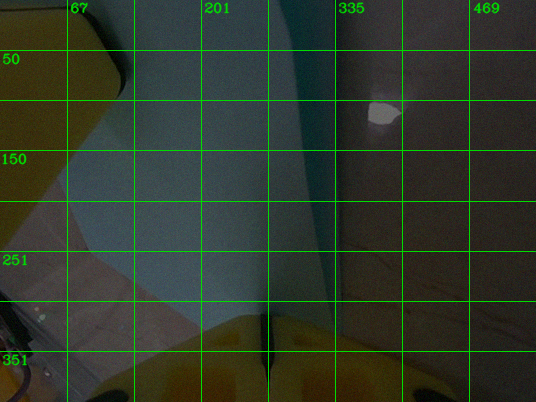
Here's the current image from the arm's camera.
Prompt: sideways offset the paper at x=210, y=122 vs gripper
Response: Left 1.0 cm.

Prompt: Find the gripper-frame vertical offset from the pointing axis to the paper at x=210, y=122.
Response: Up 4.8 cm.

